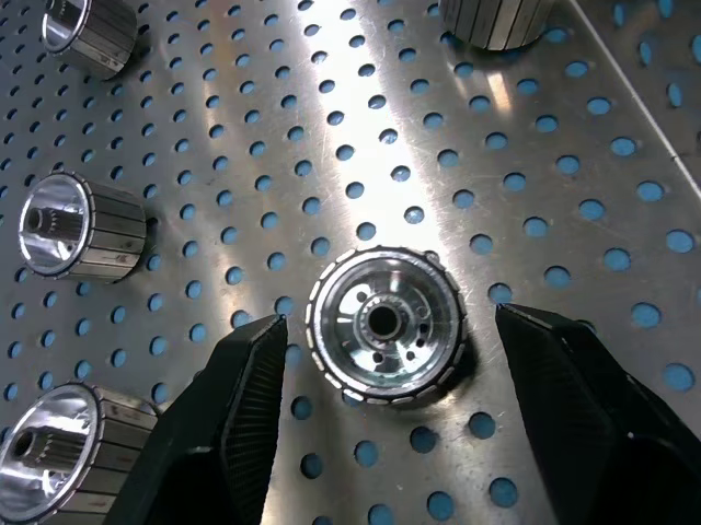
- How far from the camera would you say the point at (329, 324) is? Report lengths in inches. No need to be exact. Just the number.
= 5
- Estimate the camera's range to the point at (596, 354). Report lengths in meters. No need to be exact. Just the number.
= 0.07
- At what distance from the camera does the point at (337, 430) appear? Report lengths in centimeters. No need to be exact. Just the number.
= 12
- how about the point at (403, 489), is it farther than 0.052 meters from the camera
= yes
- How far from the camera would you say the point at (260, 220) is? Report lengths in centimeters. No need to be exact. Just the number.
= 16
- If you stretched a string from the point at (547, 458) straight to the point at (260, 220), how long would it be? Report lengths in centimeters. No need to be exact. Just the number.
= 12
